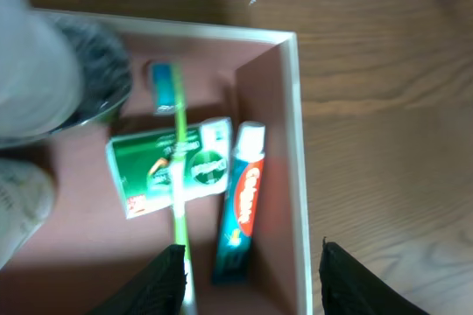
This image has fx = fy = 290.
If this photo were mirrored top-to-bottom, would the Colgate toothpaste tube appear on the right or left of the white bottle at pixel (x=8, y=186)?
Answer:
right
Slicing the image top to bottom at a point between the Colgate toothpaste tube and the white bottle at pixel (x=8, y=186), would the white bottle at pixel (x=8, y=186) be in the left or right half?
Answer:
left
If the two were slid sideways, each keeping its distance from the camera, until they overlapped in the picture, which of the white bottle at pixel (x=8, y=186) or the Colgate toothpaste tube would be on top?
Answer:
the white bottle
By the rule that equal-sized things look smaller with distance, which of two equal-sized objects at these positions would seem largest, the white bottle at pixel (x=8, y=186) or the Colgate toothpaste tube?
Answer:
the white bottle
